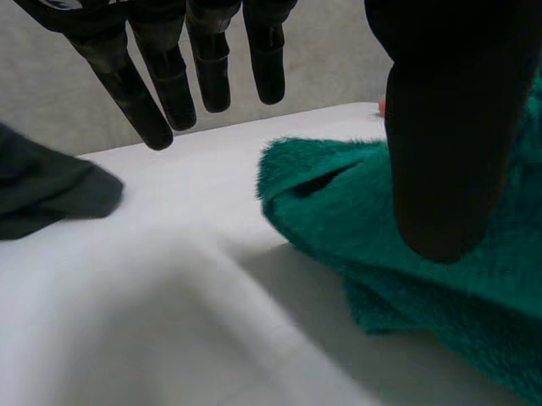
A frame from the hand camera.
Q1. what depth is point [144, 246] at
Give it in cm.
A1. 24.8

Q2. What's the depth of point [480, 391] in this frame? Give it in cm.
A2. 12.6

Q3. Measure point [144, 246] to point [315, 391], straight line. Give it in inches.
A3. 6.6

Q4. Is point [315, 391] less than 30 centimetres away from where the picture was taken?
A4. yes

